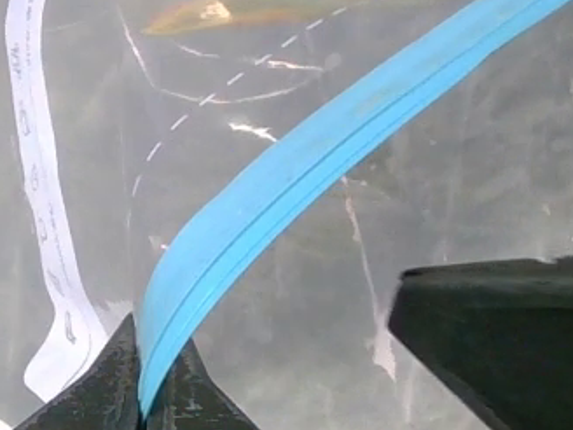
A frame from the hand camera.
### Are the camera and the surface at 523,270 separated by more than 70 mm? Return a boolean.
True

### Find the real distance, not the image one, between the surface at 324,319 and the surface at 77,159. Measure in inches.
About 6 in

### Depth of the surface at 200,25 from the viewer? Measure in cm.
About 38 cm

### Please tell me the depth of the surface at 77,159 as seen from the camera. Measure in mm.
About 378 mm

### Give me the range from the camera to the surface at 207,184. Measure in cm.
About 37 cm

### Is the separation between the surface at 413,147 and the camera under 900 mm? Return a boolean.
True

